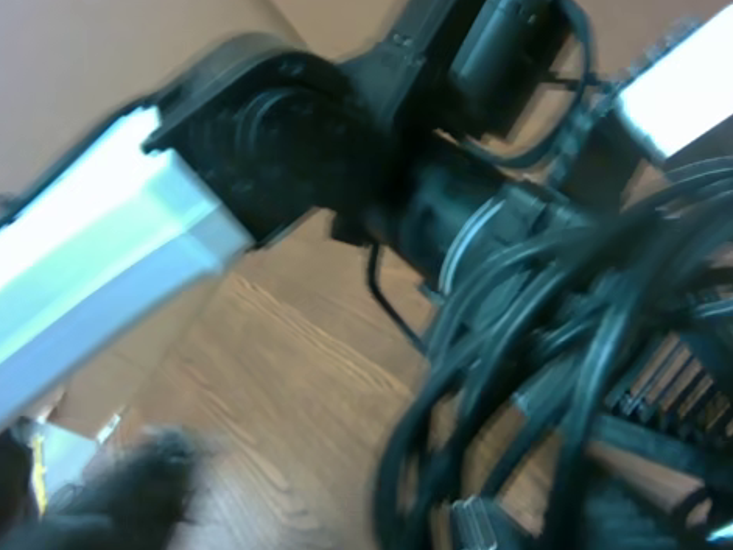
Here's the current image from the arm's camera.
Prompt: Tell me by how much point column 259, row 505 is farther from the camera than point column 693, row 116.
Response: Around 429mm

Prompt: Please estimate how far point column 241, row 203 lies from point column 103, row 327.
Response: Around 72mm

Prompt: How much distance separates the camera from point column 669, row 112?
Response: Around 147mm

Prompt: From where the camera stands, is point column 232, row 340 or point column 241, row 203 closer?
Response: Point column 241, row 203

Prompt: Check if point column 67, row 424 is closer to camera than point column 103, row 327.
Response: No

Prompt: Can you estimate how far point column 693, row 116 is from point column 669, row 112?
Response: Around 6mm

